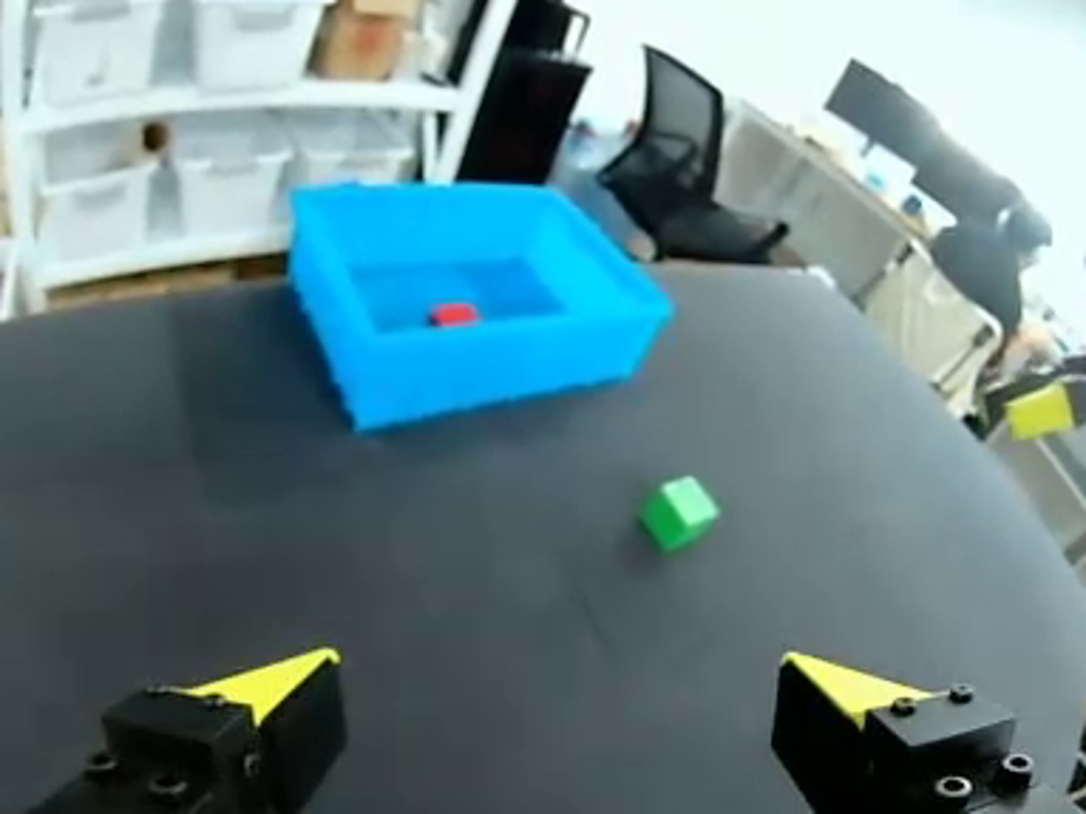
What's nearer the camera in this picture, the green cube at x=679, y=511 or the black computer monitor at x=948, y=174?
Going with the green cube.
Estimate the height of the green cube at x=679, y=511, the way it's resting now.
It's 28 mm tall.
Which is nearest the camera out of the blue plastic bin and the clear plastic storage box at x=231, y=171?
The blue plastic bin is in front.
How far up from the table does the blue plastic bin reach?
Its top is 71 mm up.
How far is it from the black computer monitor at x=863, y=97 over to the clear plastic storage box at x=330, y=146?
They're about 2697 mm apart.
